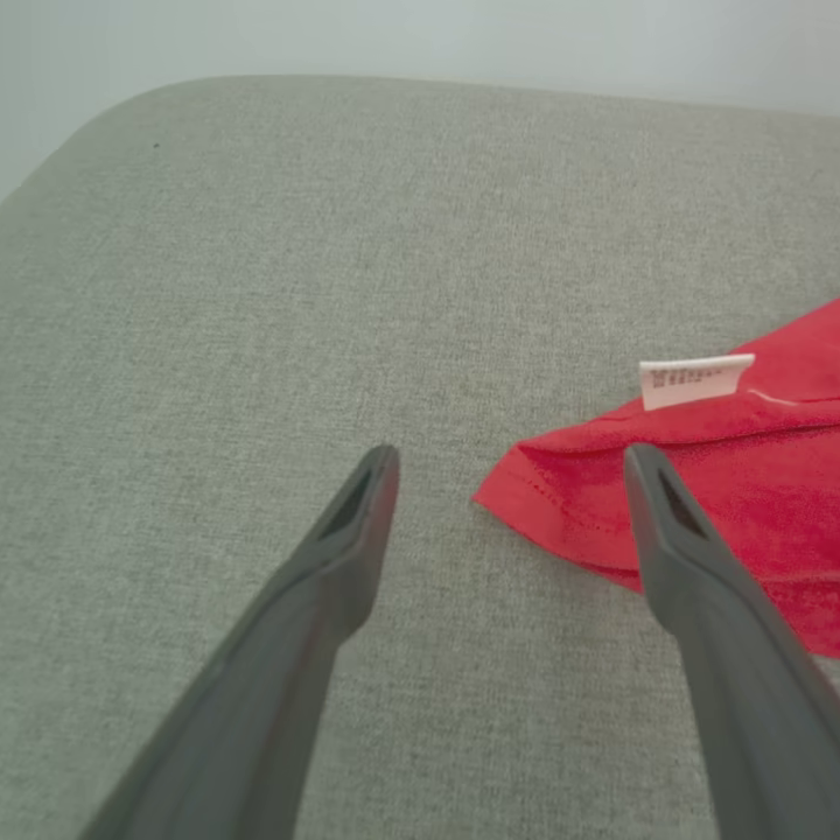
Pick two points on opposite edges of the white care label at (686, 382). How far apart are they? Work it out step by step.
Physical size ~ 2.7 cm
Edges: (642, 386), (738, 378)
Size in pixels = sqrt((738 - 642)**2 + (386 - 378)**2) = 96 px
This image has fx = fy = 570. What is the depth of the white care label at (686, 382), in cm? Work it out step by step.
Distance from the camera = focal length * physical size / size in pixels = 570 * 2.7 / 96 = 16.0 cm
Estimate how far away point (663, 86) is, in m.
0.411
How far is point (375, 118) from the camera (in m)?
0.286
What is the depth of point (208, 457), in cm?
17.1
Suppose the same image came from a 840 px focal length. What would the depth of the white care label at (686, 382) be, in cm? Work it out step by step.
Distance from the camera = focal length * physical size / size in pixels = 840 * 2.7 / 96 = 23.6 cm
